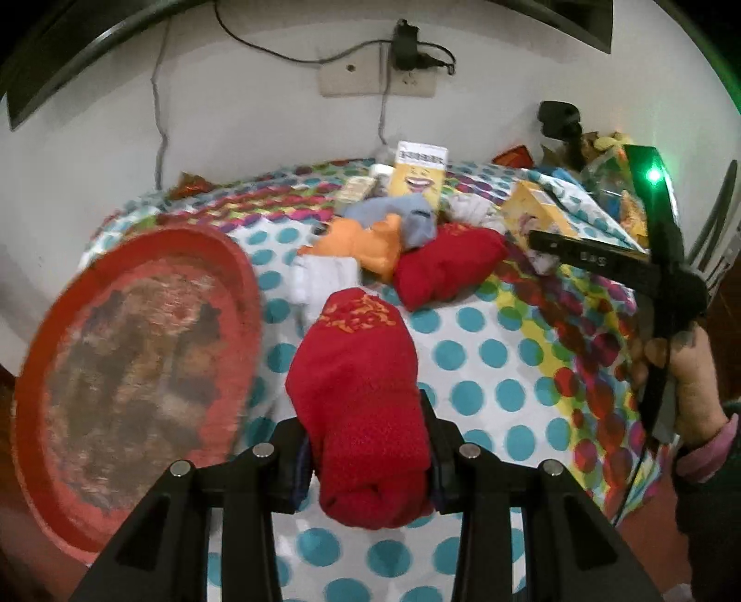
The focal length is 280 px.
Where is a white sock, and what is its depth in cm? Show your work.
Location: (320, 278)
Edge pixels: (292, 303), (347, 257)
Size in the image = √((347 - 292)² + (303 - 257)²) = 72 px
Real size ≈ 4.9 cm
Depth = focal length × real size / size in the image = 280 × 4.9 / 72 = 19.1 cm
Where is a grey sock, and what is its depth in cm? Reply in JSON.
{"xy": [408, 218], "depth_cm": 21.8}
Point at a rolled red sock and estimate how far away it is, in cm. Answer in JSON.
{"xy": [359, 394], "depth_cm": 8.7}
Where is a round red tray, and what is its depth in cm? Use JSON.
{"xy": [139, 366], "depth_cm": 18.2}
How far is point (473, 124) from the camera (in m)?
0.37
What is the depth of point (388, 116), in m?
0.35
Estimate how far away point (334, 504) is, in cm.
6.7
